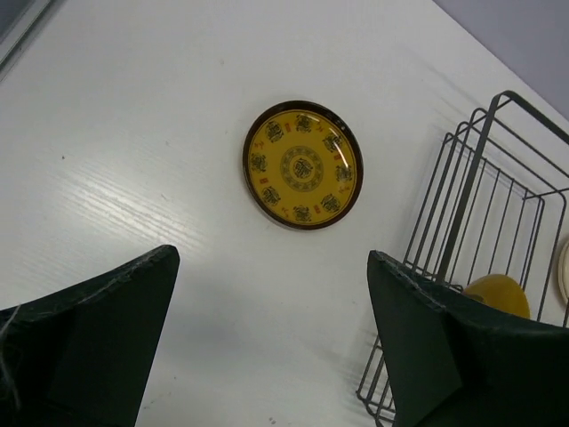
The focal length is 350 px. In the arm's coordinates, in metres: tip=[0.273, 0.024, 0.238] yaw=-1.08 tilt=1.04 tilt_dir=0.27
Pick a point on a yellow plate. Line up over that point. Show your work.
Yellow plate: pixel (303, 168)
Going straight down, the gripper lands at: (202, 256)
Offset right in the image ≈ 0.111 m
Offset up in the image ≈ 0.103 m
Image right, in the arm's axes = (cos(yaw), sin(yaw)) = (cos(-1.08), sin(-1.08)) = (0.471, -0.882)
Image up, in the arm's axes = (-sin(yaw), cos(yaw)) = (0.882, 0.471)
Move = offset right × image right + offset up × image up = 0.111 × (0.471, -0.882) + 0.103 × (0.882, 0.471) = (0.143, -0.049) m
Target = tip + move = (0.273, 0.024) + (0.143, -0.049) = (0.416, -0.025) m
Distance to move = √(0.143² + (-0.049)²) = 0.151 m
Lined up before moving (within 0.02 m)? 0.151 ≥ 0.02, so no
